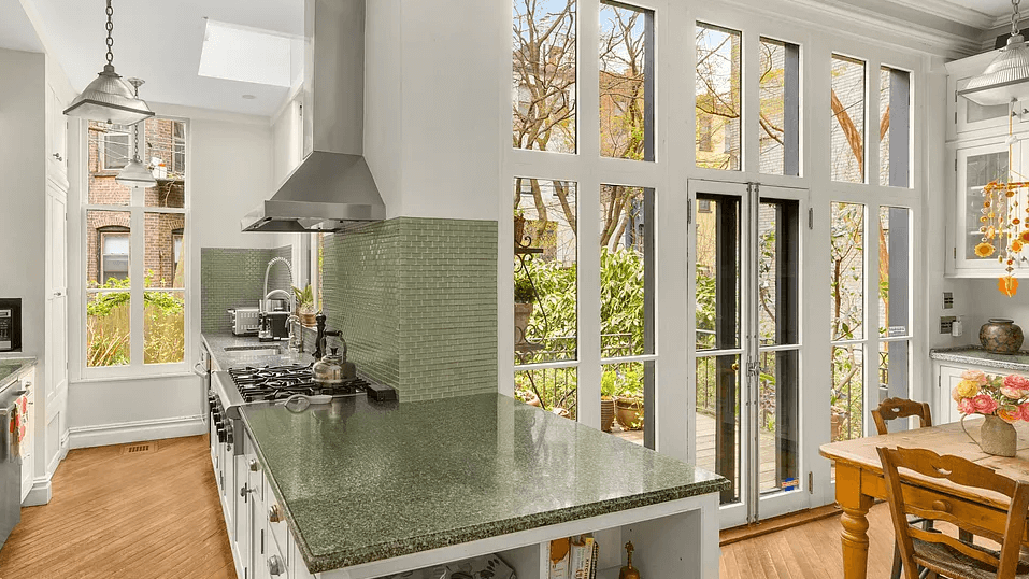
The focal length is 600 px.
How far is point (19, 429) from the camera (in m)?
3.145
